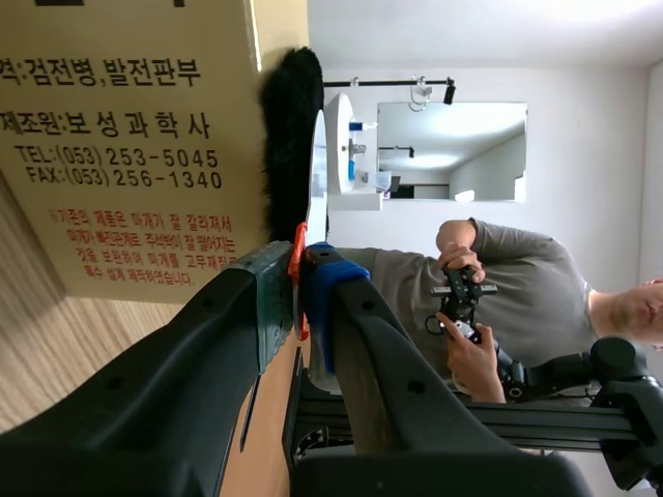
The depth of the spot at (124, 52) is 11.3 centimeters.
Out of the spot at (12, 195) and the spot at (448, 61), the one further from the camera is the spot at (448, 61).
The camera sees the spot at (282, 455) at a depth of 65.2 centimeters.
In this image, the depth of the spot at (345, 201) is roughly 223.9 centimeters.
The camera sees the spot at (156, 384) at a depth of 6.2 centimeters.
